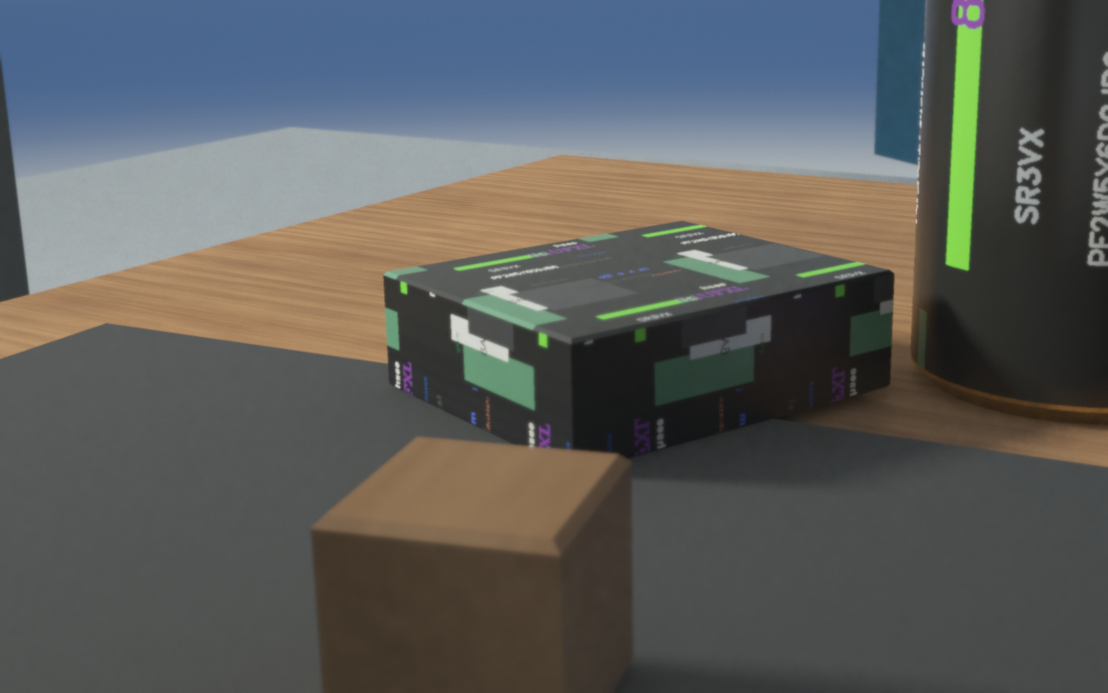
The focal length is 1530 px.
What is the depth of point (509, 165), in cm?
534.0
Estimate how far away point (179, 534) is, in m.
0.268
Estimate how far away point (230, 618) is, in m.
0.236
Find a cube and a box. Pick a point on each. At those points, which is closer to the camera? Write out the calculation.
Cube: at (478, 573), depth ≈ 18.4 cm
Box: at (637, 336), depth ≈ 29.3 cm
Depths: 18.4 < 29.3
Closer: cube
